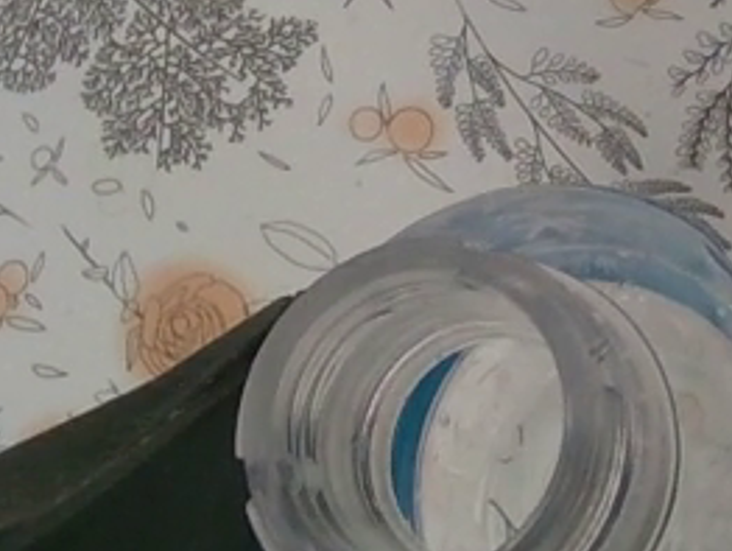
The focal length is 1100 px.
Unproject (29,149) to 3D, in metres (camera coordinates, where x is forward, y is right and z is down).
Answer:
(0.290, -0.082, -0.032)

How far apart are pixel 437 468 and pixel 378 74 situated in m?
0.17

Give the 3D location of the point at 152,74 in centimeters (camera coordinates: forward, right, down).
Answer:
(28.5, -5.2, -5.0)

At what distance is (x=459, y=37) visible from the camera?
0.26 m

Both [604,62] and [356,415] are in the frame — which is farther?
[604,62]

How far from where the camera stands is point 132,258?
0.27 m

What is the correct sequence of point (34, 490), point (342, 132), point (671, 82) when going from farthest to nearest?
point (342, 132), point (671, 82), point (34, 490)

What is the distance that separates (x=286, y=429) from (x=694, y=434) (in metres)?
0.04

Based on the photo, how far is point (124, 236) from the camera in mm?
274

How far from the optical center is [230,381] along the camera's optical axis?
0.389 feet

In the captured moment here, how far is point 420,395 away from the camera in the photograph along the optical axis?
104mm

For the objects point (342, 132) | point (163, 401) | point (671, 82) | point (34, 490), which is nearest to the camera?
point (34, 490)

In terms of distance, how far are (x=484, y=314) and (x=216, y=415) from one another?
3.1 cm

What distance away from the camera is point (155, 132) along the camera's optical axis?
11.01 inches

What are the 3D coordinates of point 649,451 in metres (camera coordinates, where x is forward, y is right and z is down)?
(0.090, 0.024, 0.015)

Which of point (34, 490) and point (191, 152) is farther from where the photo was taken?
point (191, 152)

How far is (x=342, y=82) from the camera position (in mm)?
267

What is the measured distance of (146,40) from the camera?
288 mm

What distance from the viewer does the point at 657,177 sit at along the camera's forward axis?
0.24 m

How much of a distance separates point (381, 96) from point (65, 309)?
0.09 meters

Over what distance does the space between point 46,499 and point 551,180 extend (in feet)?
0.56

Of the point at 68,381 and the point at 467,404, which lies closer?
the point at 467,404
